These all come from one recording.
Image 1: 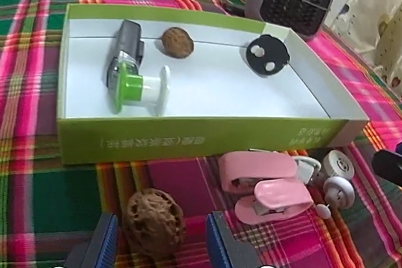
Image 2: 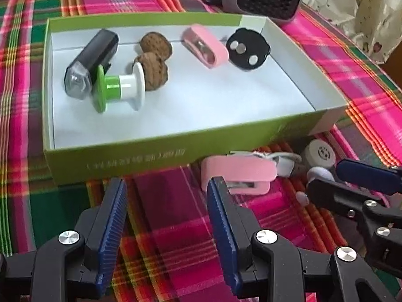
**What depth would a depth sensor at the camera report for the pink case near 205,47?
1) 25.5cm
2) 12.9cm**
1

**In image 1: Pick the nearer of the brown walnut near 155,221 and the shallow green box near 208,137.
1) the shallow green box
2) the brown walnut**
2

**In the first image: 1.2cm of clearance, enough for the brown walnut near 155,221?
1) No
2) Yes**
1

